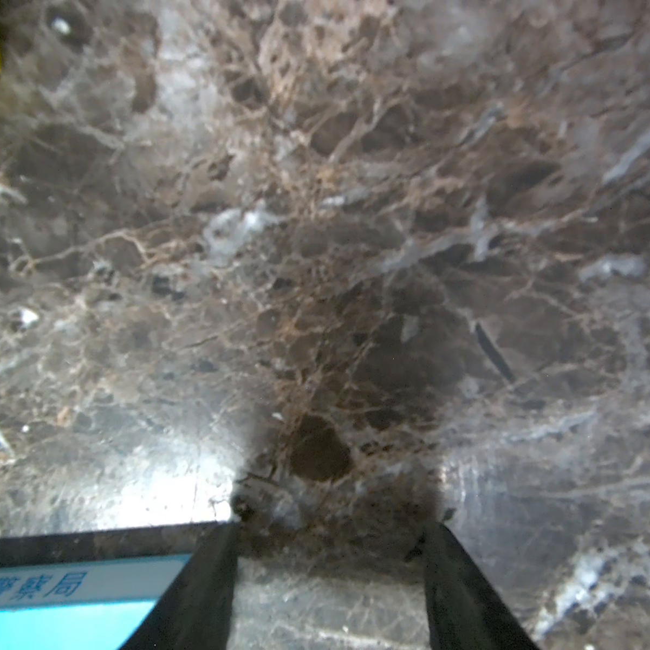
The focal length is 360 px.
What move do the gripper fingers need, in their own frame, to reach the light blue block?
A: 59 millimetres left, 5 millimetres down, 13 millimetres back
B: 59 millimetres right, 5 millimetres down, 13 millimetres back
A
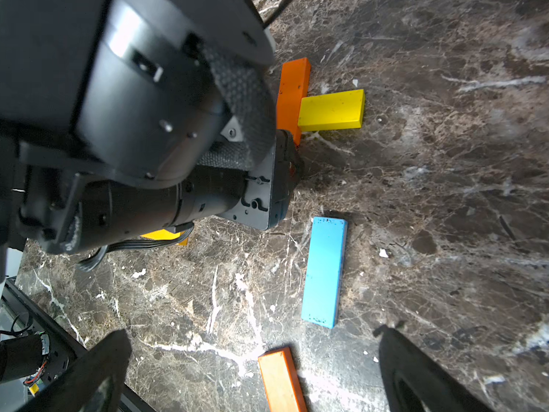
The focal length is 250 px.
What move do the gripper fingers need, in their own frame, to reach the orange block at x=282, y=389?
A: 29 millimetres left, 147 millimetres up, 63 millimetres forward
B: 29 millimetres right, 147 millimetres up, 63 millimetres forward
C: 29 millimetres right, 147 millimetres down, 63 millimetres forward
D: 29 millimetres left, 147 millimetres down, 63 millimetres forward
C
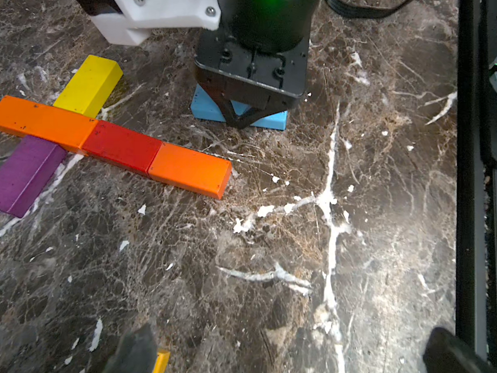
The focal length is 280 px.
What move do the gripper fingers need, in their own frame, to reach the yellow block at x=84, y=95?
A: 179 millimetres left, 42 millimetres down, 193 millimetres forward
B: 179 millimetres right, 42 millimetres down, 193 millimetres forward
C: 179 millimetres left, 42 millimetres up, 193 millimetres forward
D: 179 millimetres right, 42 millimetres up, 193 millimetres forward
C
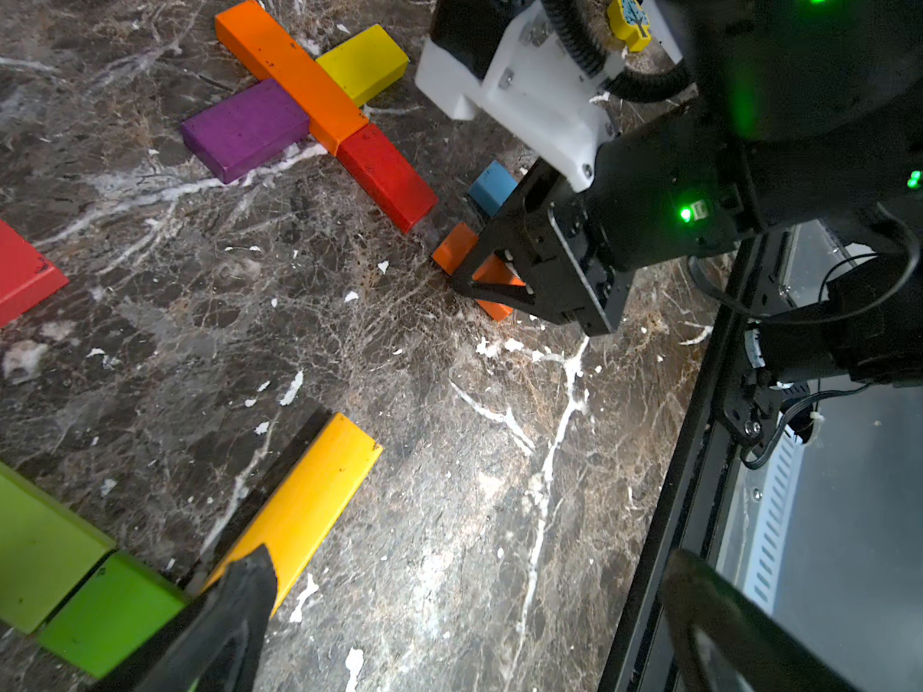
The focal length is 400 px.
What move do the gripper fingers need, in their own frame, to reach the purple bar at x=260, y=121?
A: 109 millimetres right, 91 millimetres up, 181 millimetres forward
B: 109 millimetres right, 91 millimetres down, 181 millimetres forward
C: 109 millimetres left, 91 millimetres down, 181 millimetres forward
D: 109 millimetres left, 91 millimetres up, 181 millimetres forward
D
